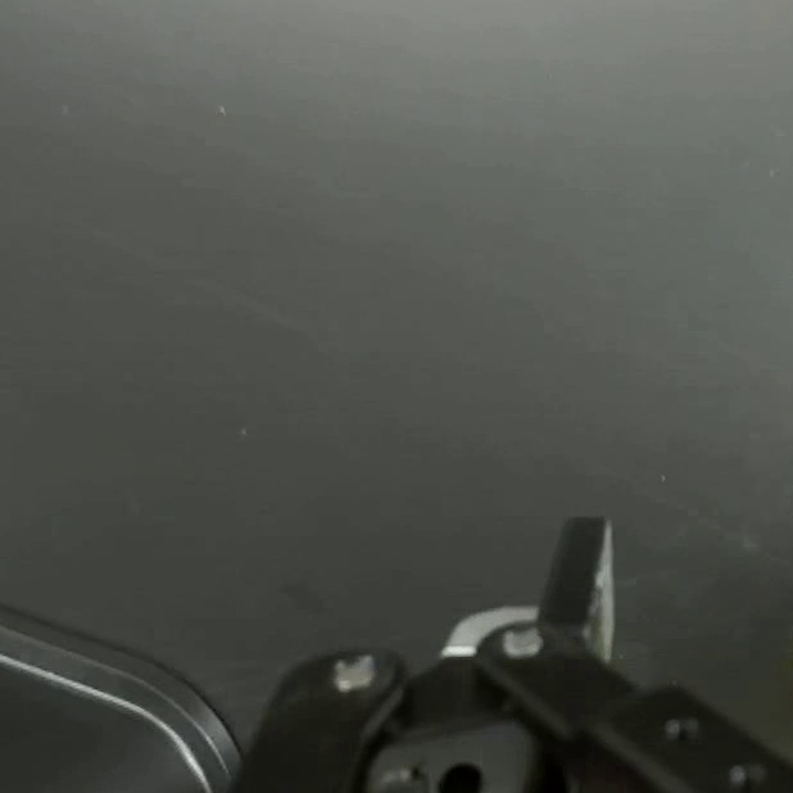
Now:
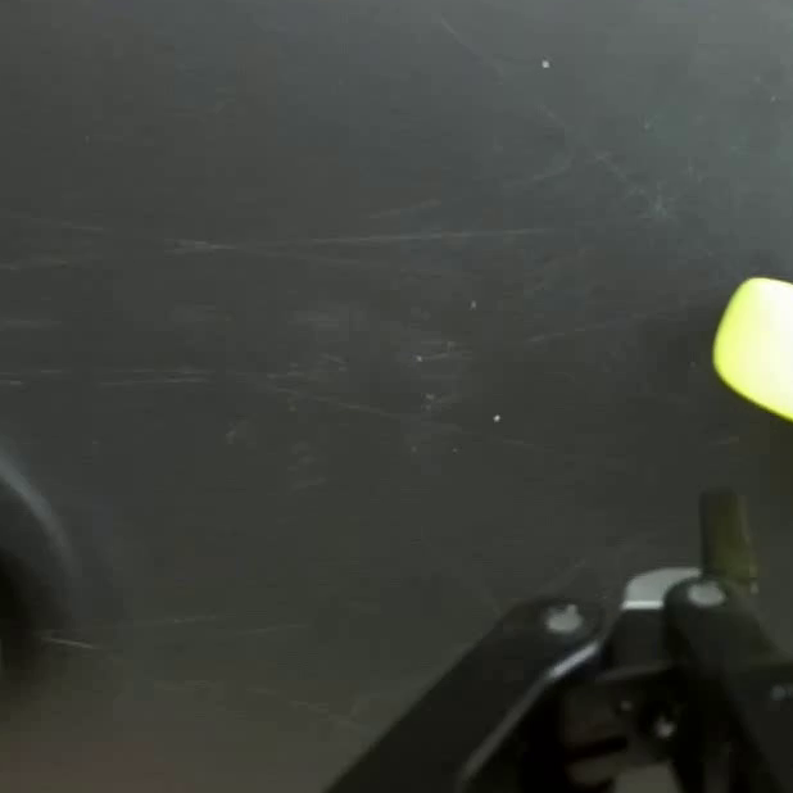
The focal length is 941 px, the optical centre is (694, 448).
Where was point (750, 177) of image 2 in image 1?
out of view
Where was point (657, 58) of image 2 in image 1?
[727, 462]
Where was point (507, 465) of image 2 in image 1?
hidden
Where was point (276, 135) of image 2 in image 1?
[515, 545]
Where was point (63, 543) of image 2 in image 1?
out of view
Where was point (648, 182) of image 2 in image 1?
[737, 530]
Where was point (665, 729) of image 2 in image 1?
on the gripper
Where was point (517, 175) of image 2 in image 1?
[659, 540]
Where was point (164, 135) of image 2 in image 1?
[451, 557]
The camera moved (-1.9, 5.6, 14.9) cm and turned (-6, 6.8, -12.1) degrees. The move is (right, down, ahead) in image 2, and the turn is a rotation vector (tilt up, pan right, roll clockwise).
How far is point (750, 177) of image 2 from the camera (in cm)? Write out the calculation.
In image 1: out of view, so can't triangulate
Depth ≈ 22.7 cm
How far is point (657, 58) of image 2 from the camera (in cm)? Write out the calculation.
In image 1: (727, 462)
Lens distortion: small
Corrected for the turn = (727, 462) rotated by (6, -6.8, 12.1) degrees = (623, 359)
Parallax in y = 359 − 58 = 301 px
Pixels from centre = 359 − 448 = -89 px
Depth = (focal length × move down − pixels from centre × move ahead) ÷ parallax = (941 × 5.6 − (-89) × 14.9) ÷ 301 = (5269.6 − (-1326.1)) ÷ 301 = 6595.7 ÷ 301 = 21.9 cm
